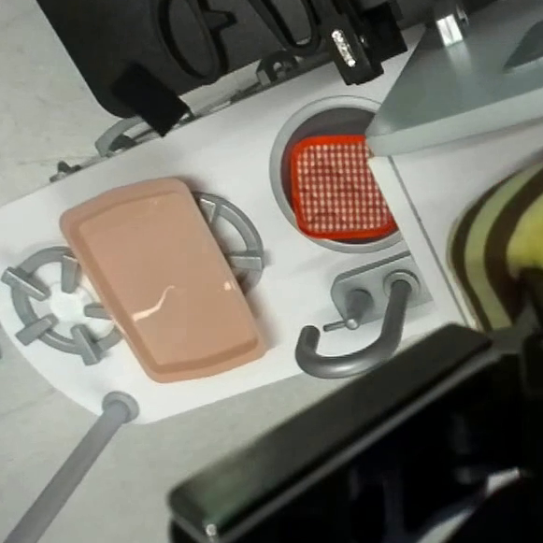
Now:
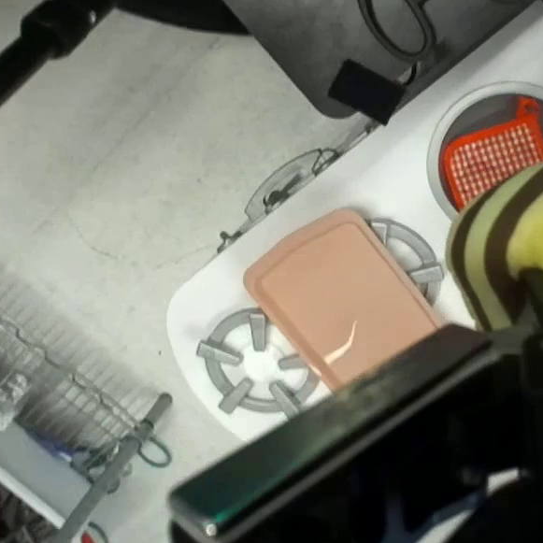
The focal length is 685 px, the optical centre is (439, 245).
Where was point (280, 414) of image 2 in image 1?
[78, 357]
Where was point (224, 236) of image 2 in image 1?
[62, 167]
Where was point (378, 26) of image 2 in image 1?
[170, 39]
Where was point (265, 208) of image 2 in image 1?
[108, 151]
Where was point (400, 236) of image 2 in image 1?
[229, 218]
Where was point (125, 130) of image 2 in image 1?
[15, 16]
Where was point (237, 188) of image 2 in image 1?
hidden
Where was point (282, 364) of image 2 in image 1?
[88, 310]
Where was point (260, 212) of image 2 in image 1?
[105, 152]
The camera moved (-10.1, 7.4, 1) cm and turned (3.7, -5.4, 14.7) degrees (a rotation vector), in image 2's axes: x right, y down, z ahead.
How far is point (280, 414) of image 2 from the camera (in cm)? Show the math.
In image 1: (78, 357)
Lens distortion: small
Corrected for the turn = (78, 357) rotated by (-3.7, 5.4, -14.7) degrees = (195, 475)
Parallax in x = 195 - 280 = -85 px
Pixels from centre = 195 - 439 = -244 px
Depth = (focal length * move right - pixels from centre * move ahead) / parallax = (685 * (-10.1) - (-244) * 1) / (-85) = (-6918.5 - (-244)) / (-85) = -6674.5 / (-85) = 78.5 cm
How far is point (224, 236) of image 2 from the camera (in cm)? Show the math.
In image 1: (62, 167)
Lens distortion: small
Corrected for the turn = (62, 167) rotated by (-3.7, 5.4, -14.7) degrees = (140, 299)
Parallax in x = 140 - 224 = -84 px
Pixels from centre = 140 - 439 = -299 px
Depth = (focal length * move right - pixels from centre * move ahead) / parallax = (685 * (-10.1) - (-299) * 1) / (-84) = (-6918.5 - (-299)) / (-84) = -6619.5 / (-84) = 78.8 cm
